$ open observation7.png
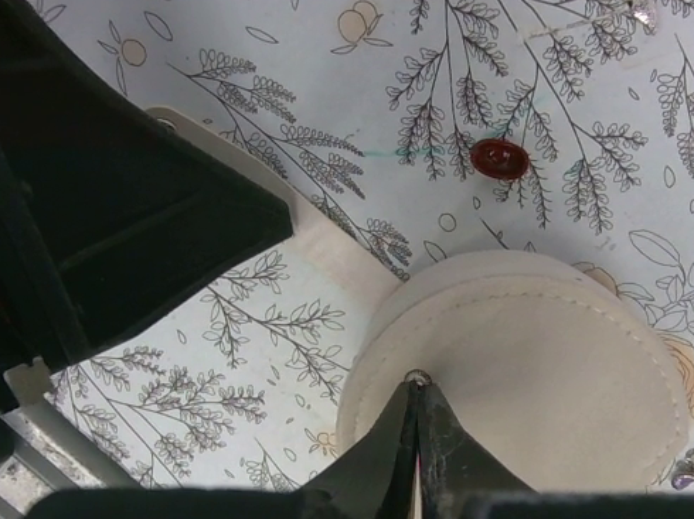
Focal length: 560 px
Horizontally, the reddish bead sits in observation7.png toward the right.
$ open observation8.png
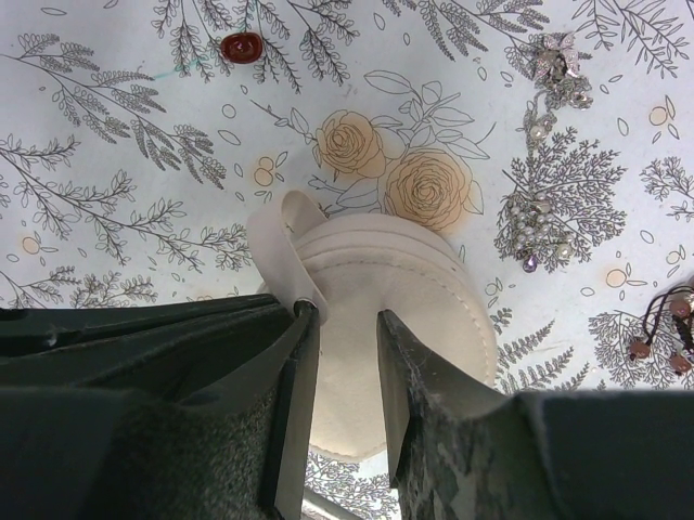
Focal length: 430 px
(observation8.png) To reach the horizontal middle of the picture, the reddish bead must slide right.
